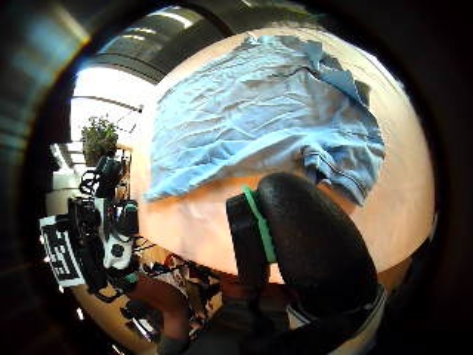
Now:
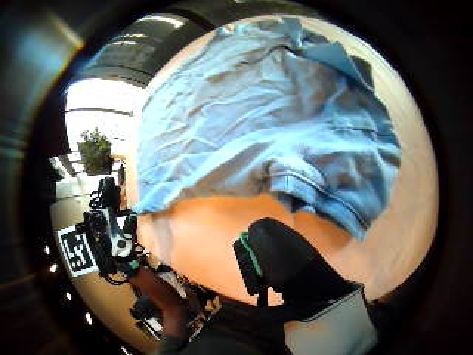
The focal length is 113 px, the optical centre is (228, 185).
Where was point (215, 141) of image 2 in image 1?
[251, 132]
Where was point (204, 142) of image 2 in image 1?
[242, 132]
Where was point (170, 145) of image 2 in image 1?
[200, 133]
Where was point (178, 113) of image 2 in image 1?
[210, 106]
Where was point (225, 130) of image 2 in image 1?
[261, 126]
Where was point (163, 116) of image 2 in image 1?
[189, 107]
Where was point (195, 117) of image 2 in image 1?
[231, 112]
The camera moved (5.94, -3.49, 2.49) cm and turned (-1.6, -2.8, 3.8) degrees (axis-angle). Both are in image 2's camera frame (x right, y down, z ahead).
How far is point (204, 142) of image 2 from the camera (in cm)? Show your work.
In image 1: (242, 132)
Lens distortion: small
Corrected for the turn = (242, 132) rotated by (1.6, 2.8, -3.8) degrees = (244, 127)
Disparity in x = 244 - 204 = 40 px
Pixels from centre = 244 - 228 = 16 px
Depth = (focal length · move right - pixels from centre · move ahead) / disparity = (113 · 5.94 - 16 · 2.49) / 40 = (671.22 - 39.84) / 40 = 631.38 / 40 = 15.8 cm
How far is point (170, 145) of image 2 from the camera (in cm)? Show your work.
In image 1: (200, 133)
Lens distortion: too large to triangulate
Estimated depth ≈ 20.2 cm
